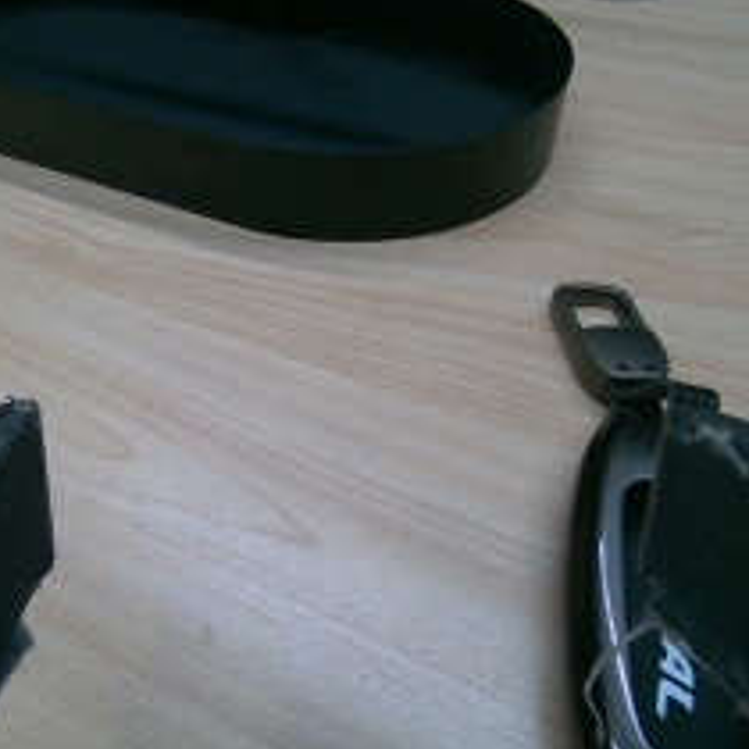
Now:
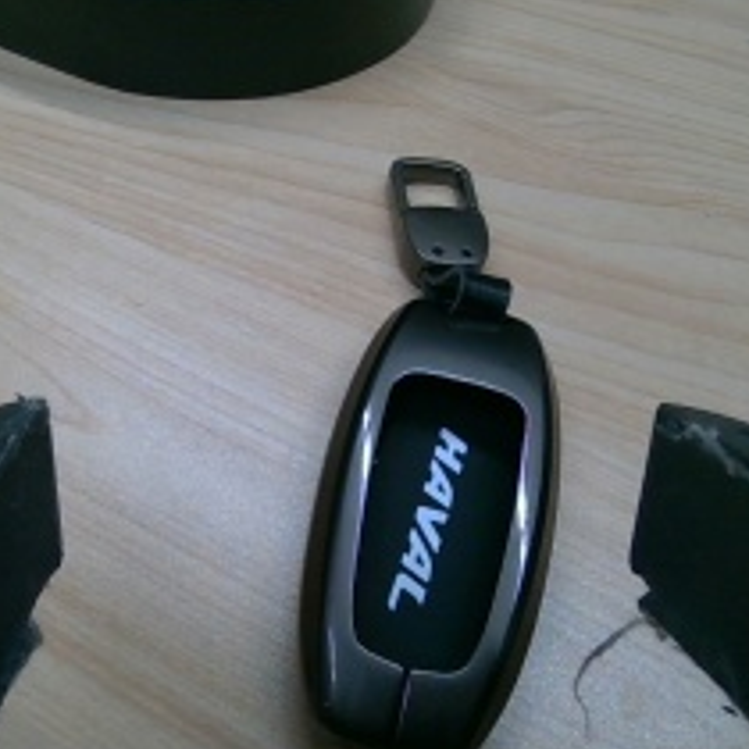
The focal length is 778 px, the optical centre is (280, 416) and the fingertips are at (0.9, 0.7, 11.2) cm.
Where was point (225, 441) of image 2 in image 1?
[447, 555]
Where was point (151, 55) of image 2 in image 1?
[315, 204]
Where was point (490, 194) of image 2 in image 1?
[649, 313]
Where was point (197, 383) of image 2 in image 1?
[408, 500]
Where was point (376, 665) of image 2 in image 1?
out of view
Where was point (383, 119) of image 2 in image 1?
[530, 251]
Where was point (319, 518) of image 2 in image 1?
[574, 629]
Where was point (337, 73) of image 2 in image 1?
[479, 212]
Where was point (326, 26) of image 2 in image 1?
[473, 172]
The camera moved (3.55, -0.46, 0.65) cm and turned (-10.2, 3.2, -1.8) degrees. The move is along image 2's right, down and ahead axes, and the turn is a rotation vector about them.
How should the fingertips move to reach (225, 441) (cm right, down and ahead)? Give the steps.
In image 1: (447, 555)
Lens distortion: small
Without the rotation = (447, 555) rotated by (10.2, -3.2, 1.8) degrees = (397, 419)
Parallax in x = 397 - 225 = 172 px
Pixels from centre = 397 - 280 = 117 px
Depth = (focal length * move right - pixels from centre * move ahead) / parallax = (778 * 3.55 - 117 * 0.65) / 172 = (2761.9 - 76.05) / 172 = 2685.85 / 172 = 15.6 cm
Right of the camera = (x - centre x) * depth / focal length = (225 - 280) * 15.6 / 778 = -1.1 cm
Down from the camera = (y - centre y) * depth / focal length = (441 - 416) * 15.6 / 778 = 0.5 cm
Offset = (right, down, depth) - fingertips = (-1.1, 0.5, 15.6) - (0.9, 0.7, 11.2) = (-2.0, -0.2, 4.4) cm
Would closing now pinch that exact spot? no
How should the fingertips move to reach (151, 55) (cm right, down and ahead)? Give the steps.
In image 1: (315, 204)
Lens distortion: small
Without the rotation = (315, 204) rotated by (10.2, -3.2, 1.8) degrees = (282, 47)
Parallax in x = 282 - 151 = 131 px
Pixels from centre = 282 - 280 = 2 px
Depth = (focal length * move right - pixels from centre * move ahead) / parallax = (778 * 3.55 - 2 * 0.65) / 131 = (2761.9 - 1.3) / 131 = 2760.6 / 131 = 21.1 cm
Right of the camera = (x - centre x) * depth / focal length = (151 - 280) * 21.1 / 778 = -3.5 cm
Down from the camera = (y - centre y) * depth / focal length = (55 - 416) * 21.1 / 778 = -9.8 cm
Offset = (right, down, depth) - fingertips = (-3.5, -9.8, 21.1) - (0.9, 0.7, 11.2) = (-4.4, -10.5, 9.9) cm
Would closing now pinch that exact spot? no
